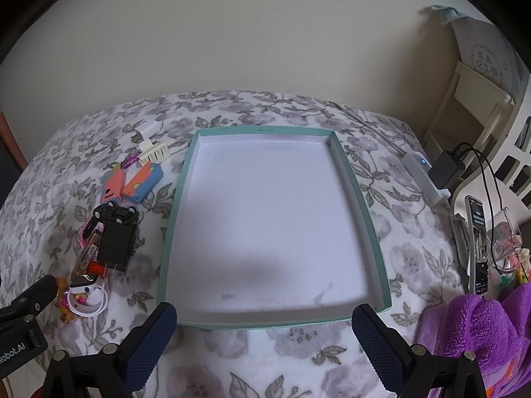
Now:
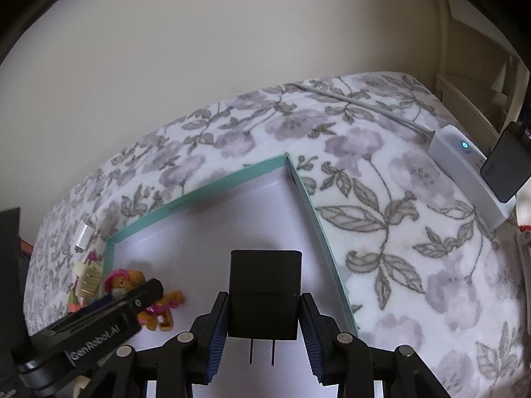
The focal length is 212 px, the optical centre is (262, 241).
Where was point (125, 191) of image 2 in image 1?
[201, 115]
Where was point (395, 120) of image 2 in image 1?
[387, 142]
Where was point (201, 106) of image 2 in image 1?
[269, 90]
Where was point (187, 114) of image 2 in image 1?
[257, 90]
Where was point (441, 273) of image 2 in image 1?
[399, 206]
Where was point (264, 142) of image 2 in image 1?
[314, 125]
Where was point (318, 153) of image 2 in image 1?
[343, 140]
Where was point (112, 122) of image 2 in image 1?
[195, 68]
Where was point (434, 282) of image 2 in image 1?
[395, 208]
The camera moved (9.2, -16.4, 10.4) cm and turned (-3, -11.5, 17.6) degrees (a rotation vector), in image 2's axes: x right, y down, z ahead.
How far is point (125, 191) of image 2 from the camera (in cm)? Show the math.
Match in image 1: (201, 115)
Lens distortion: too large to triangulate
Depth ≈ 28.8 cm
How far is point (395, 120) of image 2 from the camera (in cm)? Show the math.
Match in image 1: (387, 142)
Lens distortion: too large to triangulate
Depth ≈ 19.1 cm
